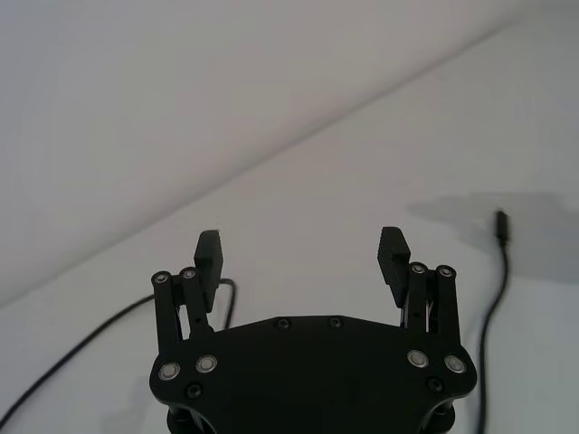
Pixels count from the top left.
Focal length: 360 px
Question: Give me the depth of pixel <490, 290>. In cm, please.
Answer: Pixel <490, 290> appears at a camera distance of 29.2 centimeters.

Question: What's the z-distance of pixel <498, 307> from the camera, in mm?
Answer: Pixel <498, 307> has a depth from the camera of 279 millimeters.

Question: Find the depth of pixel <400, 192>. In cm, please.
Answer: The z-distance from the camera to pixel <400, 192> is 41.6 centimeters.

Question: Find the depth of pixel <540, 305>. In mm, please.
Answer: Measured from the camera, pixel <540, 305> is 269 millimeters away.

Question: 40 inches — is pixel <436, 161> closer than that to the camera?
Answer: Yes

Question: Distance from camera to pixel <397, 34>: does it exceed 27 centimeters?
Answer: Yes

